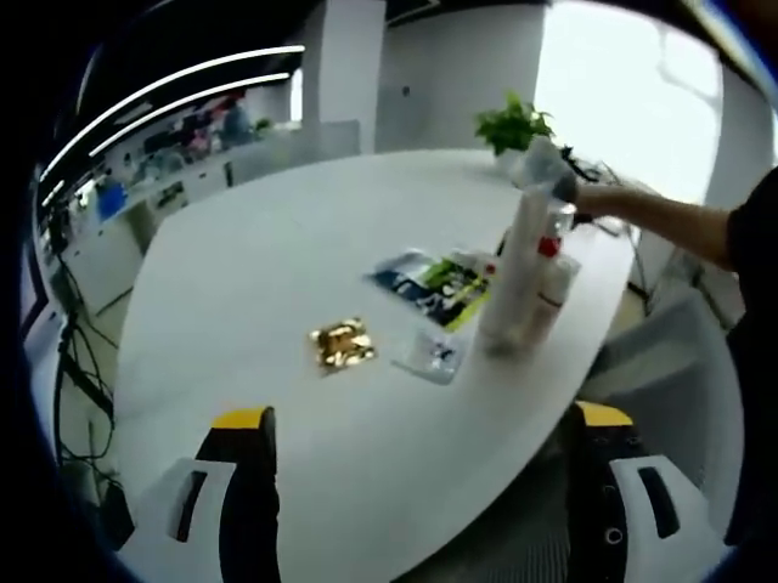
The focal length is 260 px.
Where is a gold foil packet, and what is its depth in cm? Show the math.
Pixel: (342, 345)
Endpoints: (318, 353), (369, 335)
Apparent size = sqrt((369 - 318)**2 + (353 - 335)**2) = 54 px
Actual size ~ 6.0 cm
Distance = focal length * actual size / apparent size = 260 * 6.0 / 54 = 28.9 cm
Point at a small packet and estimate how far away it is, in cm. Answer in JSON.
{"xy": [428, 356], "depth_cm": 27.0}
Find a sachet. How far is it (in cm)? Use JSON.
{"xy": [432, 279], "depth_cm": 36.5}
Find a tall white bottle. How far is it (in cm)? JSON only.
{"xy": [517, 273], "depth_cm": 20.3}
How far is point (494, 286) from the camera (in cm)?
22.6
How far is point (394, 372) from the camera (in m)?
0.254
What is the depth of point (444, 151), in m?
1.267
